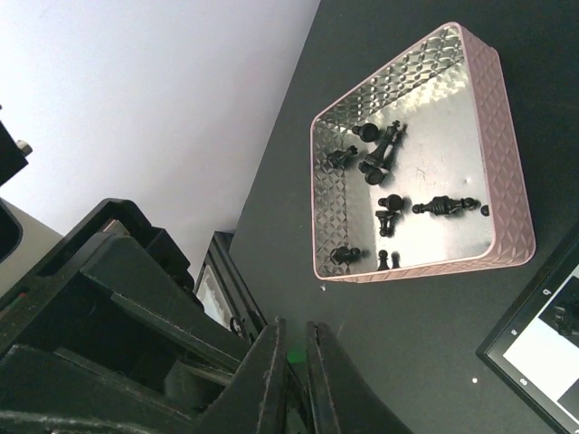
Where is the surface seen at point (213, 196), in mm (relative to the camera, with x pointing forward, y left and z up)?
(654, 133, 40)

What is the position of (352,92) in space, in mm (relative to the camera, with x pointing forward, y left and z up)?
(333, -63, 118)

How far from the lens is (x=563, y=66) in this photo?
229mm

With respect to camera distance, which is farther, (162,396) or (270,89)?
(270,89)

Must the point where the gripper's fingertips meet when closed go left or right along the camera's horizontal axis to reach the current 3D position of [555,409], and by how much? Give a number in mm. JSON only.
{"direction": "right", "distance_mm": 146}

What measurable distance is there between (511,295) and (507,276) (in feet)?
0.041

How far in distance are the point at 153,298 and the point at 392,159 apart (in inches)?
11.04

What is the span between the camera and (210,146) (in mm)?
606

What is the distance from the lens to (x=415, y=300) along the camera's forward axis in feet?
0.971

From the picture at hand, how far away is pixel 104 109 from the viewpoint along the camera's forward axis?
51.4 centimetres

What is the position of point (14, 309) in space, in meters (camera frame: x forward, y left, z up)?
(0.114, 0.089, -0.030)

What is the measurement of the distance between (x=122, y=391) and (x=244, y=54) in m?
0.555

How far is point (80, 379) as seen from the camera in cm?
9.6

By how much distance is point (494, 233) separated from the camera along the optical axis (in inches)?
7.96

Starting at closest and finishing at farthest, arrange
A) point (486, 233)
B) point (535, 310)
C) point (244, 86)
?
1. point (535, 310)
2. point (486, 233)
3. point (244, 86)

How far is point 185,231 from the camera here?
26.18 inches

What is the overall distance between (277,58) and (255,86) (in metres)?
0.057

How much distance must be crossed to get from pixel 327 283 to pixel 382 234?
101 millimetres

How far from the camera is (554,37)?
23.6 centimetres

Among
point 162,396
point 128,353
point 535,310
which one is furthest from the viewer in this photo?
point 535,310

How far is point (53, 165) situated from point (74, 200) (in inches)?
2.42

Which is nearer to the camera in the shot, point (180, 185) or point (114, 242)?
point (114, 242)

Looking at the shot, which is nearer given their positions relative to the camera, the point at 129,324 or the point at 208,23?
the point at 129,324

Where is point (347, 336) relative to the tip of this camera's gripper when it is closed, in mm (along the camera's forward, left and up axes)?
(260, -60, -86)

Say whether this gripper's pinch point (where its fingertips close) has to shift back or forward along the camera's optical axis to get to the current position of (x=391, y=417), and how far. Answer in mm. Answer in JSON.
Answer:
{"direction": "back", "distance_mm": 44}

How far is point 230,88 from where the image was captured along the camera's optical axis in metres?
0.573

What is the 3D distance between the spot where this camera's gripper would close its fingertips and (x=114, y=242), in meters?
0.073
